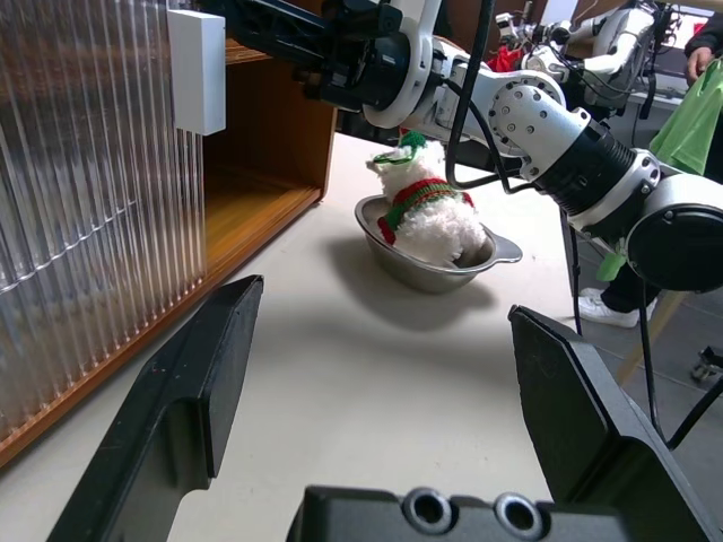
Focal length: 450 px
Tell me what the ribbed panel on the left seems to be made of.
It seems to be made of clear, ribbed plastic or glass.
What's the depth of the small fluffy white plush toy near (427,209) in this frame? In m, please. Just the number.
0.379
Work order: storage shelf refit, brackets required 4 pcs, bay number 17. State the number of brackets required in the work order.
The work order requires 4 pcs of brackets.
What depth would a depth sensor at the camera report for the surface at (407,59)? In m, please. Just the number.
0.264
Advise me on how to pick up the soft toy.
Grip its body gently and lift straight up.
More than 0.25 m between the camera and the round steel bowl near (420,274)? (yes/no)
Yes.
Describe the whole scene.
A white table holds a metal bowl with a fluffy white toy inside, next to a wooden cabinet with a ribbed see-through panel. A white and black robot arm reaches across above the bowl, and black gripper jaws frame the bottom of the view. In the background there is more robotic equipment and part of a person near some green material.
